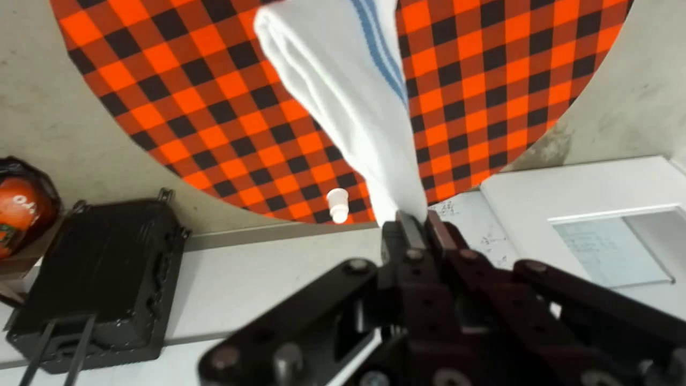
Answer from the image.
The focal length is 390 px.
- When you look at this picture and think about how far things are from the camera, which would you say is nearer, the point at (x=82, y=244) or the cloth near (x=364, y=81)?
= cloth near (x=364, y=81)
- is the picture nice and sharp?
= no, it's a bit blurry
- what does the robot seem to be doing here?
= picking up or moving a towel
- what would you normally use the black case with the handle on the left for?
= it's normally used for storing and carrying tools or gear.
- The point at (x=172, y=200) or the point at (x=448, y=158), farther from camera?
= point at (x=172, y=200)
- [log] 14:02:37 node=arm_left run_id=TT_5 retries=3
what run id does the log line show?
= TT_5
